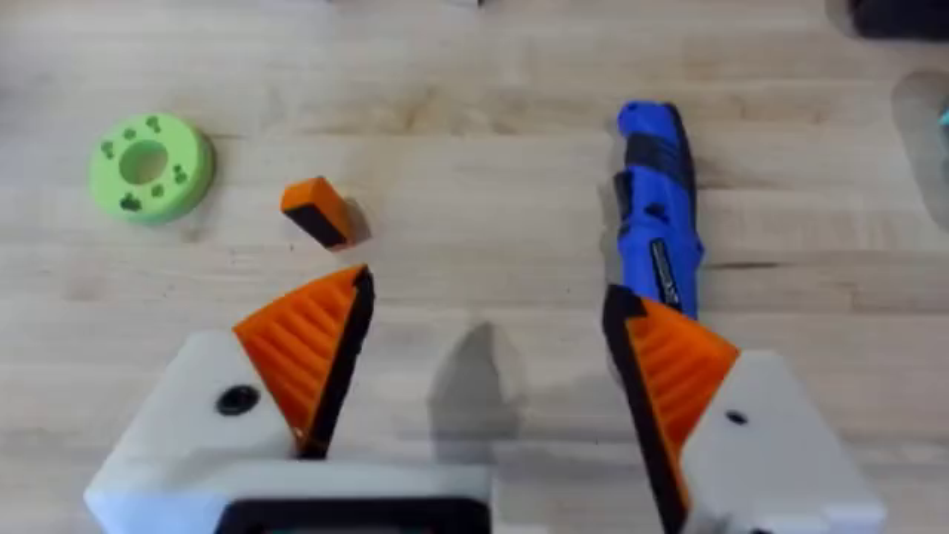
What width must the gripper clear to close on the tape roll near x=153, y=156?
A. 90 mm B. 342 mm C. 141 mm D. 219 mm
A. 90 mm

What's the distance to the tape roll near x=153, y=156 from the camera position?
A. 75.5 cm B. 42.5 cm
B. 42.5 cm

